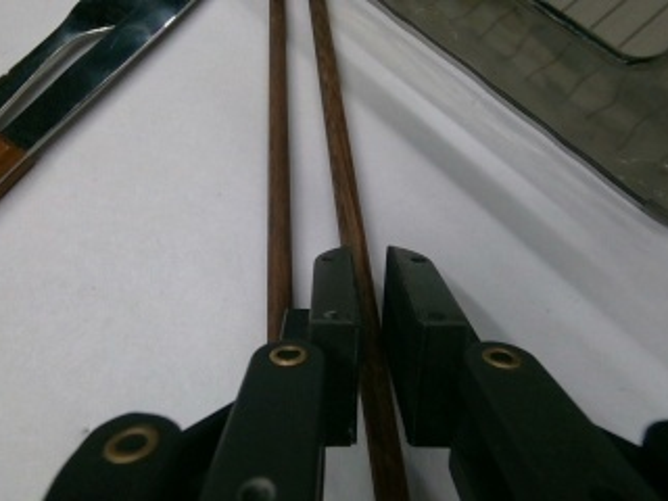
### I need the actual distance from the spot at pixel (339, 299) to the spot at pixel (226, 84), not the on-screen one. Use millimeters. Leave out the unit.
92

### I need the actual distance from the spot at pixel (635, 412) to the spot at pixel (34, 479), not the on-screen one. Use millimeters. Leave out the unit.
132

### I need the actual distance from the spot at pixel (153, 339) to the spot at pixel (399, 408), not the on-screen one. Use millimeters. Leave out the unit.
64

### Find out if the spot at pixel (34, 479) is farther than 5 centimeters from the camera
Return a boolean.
true

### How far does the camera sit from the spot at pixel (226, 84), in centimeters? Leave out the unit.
13.9

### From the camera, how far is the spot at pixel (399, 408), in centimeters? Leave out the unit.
7.8

